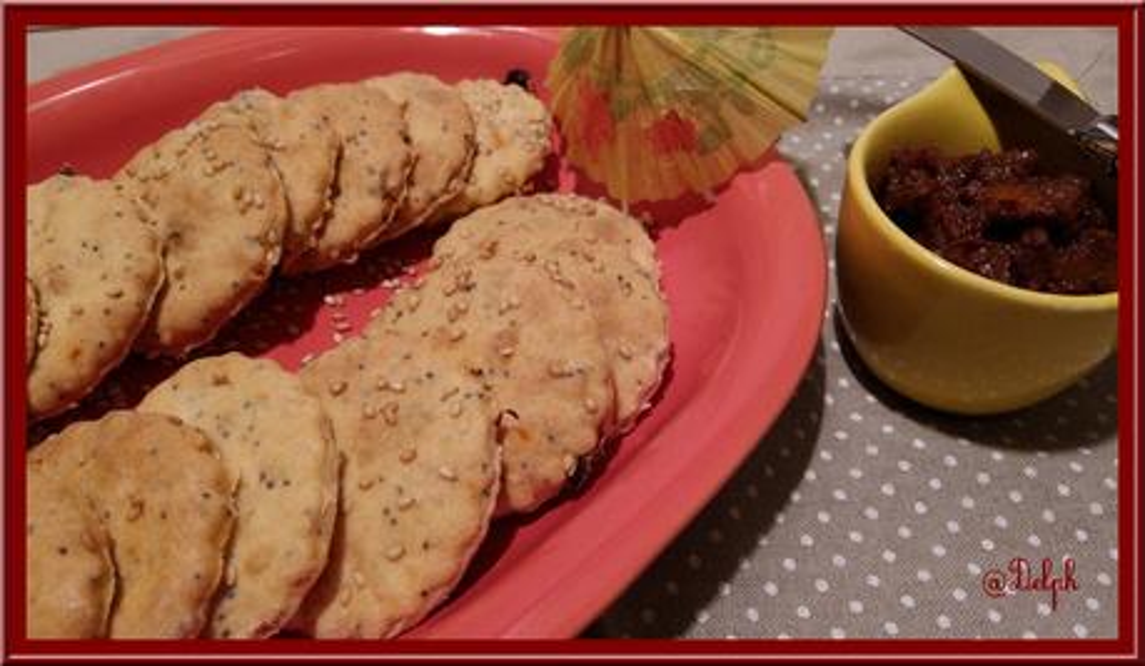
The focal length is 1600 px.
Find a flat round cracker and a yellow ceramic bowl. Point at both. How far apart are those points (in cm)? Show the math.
Flat round cracker: at (400, 485), depth ≈ 35.5 cm
Yellow ceramic bowl: at (944, 298), depth ≈ 38.1 cm
Gap across the image ≈ 13.3 cm
Depth gap = 38.1 − 35.5 = 2.6 cm
Distance = √(gap across the image² + depth gap²) = √(13.3² + 2.6²) = 13.6 cm
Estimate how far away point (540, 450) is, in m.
0.367
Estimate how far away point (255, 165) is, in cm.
40.1
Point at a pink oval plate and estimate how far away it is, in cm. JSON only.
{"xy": [702, 283], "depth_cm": 43.1}
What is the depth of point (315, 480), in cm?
34.4
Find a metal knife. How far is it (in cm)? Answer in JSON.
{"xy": [1026, 88], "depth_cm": 41.4}
